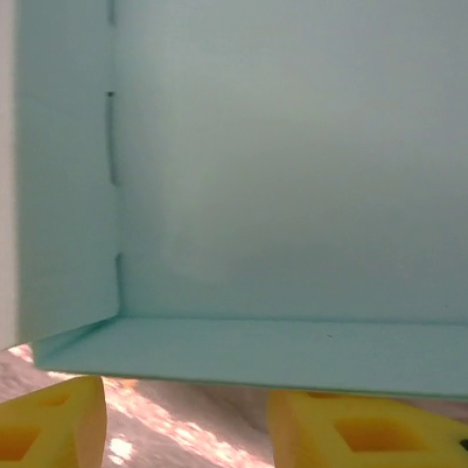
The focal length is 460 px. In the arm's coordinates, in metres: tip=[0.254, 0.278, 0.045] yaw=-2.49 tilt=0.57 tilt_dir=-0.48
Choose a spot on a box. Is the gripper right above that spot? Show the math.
Box: at (274, 152)
Where the gripper would land: (215, 361)
Offset right in the picture ≈ 0.018 m
Offset up in the picture ≈ 0.054 m
Picture right, in the arm's axes = (cos(yaw), sin(yaw)) = (cos(-2.49), sin(-2.49)) = (-0.795, -0.606)
Picture up, in the arm's axes = (-sin(yaw), cos(yaw)) = (0.606, -0.795)
Move = offset right × picture right + offset up × picture up = 0.018 × (-0.795, -0.606) + 0.054 × (0.606, -0.795) = (0.018, -0.054) m
New position = tip + move = (0.254, 0.278) + (0.018, -0.054) = (0.272, 0.224) m
Distance to move = √(0.018² + (-0.054)²) = 0.057 m
Lined up (within 0.02 m)? 0.057 ≥ 0.02, so no
